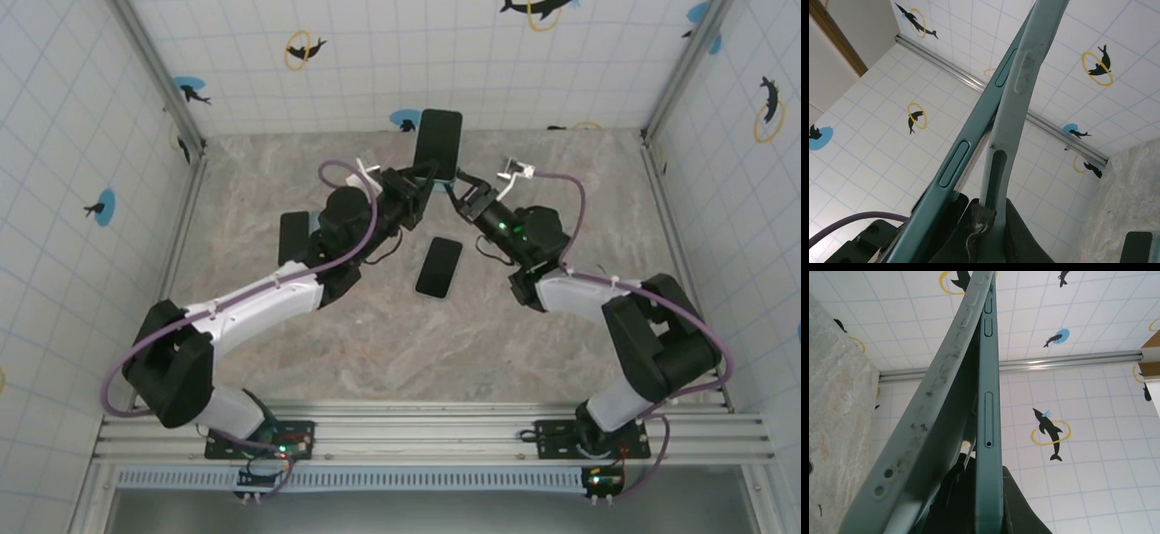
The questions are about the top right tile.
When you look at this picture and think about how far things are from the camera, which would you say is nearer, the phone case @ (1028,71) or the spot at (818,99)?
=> phone case @ (1028,71)
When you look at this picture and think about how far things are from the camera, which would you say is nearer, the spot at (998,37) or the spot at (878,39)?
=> spot at (998,37)
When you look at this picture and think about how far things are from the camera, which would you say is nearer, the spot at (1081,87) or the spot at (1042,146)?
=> spot at (1081,87)
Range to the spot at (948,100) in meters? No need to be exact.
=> 0.83
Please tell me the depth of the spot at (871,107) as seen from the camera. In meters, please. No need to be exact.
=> 0.79
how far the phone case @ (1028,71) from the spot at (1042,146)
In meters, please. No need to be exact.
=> 0.75
